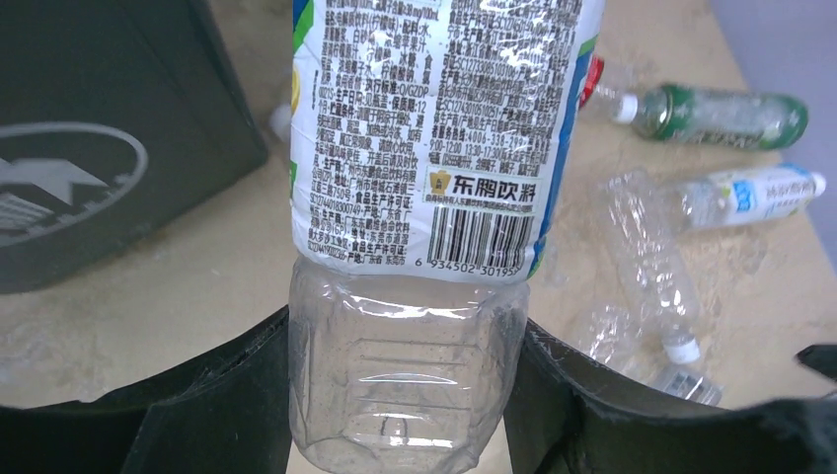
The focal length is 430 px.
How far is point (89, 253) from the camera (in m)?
0.36
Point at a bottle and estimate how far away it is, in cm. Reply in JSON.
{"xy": [736, 197], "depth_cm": 44.9}
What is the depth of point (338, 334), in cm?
10.0
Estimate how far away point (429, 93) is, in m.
0.08
